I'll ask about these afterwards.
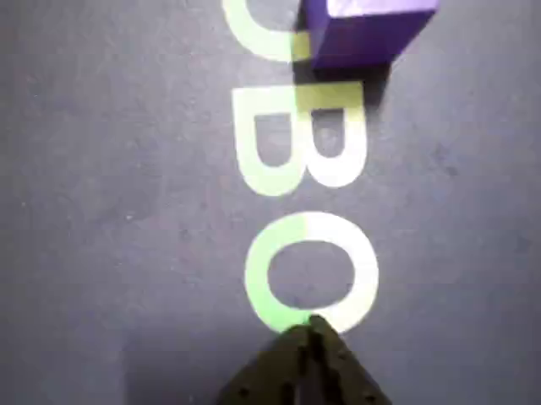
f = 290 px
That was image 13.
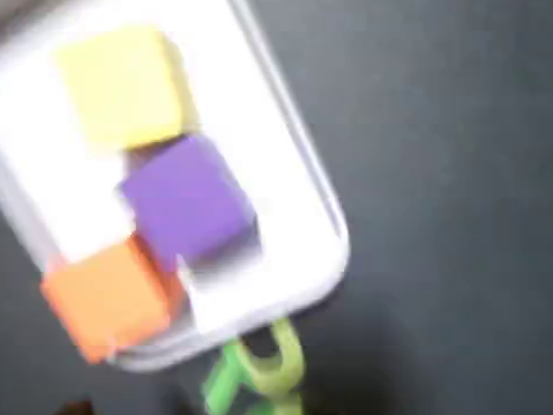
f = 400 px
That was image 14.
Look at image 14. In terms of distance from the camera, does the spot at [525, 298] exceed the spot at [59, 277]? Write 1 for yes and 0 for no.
1
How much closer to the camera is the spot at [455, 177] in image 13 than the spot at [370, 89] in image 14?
6.2 cm
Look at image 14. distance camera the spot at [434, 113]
15.0 cm
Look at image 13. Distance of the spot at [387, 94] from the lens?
8.7 cm
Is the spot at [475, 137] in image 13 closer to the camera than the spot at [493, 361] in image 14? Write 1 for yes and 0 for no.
1
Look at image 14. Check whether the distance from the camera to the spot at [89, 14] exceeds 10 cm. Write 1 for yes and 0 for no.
1
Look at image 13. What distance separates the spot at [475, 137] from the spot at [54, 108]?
12.4 cm
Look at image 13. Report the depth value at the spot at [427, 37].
8.7 cm
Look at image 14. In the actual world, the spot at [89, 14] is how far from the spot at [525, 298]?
19.5 cm
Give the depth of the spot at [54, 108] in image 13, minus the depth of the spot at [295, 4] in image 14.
-5.8 cm
